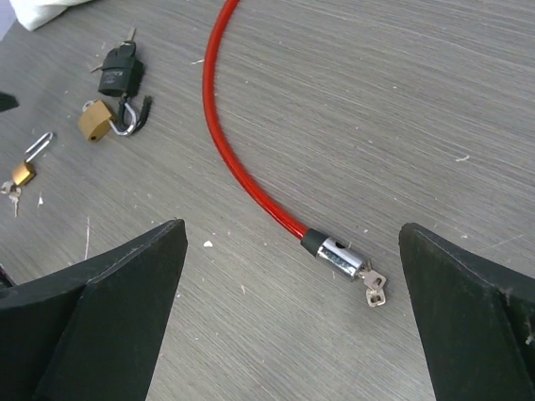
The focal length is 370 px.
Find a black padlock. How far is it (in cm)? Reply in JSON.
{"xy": [123, 70], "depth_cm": 48.9}
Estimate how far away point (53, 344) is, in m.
0.07
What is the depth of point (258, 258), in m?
0.38
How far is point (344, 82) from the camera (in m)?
0.41
